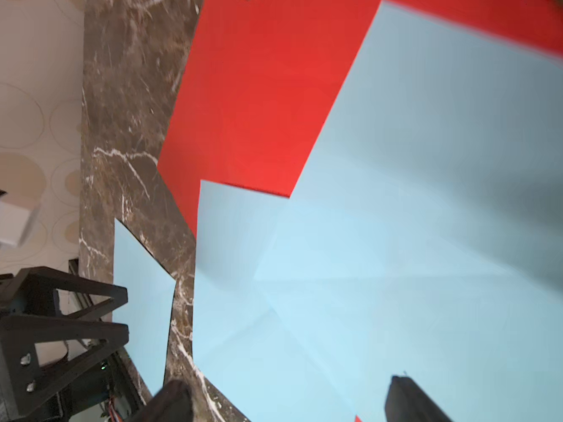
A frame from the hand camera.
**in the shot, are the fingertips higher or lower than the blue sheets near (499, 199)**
The fingertips are lower in the shot.

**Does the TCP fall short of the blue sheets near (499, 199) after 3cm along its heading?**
Yes

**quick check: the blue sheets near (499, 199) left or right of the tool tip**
For alignment with the blue sheets near (499, 199), the direction of travel is right.

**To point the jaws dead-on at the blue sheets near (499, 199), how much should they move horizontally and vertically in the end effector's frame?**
To line the gripper up with the blue sheets near (499, 199) in its own frame, it should move 9.1cm to the right and 4.4cm up.

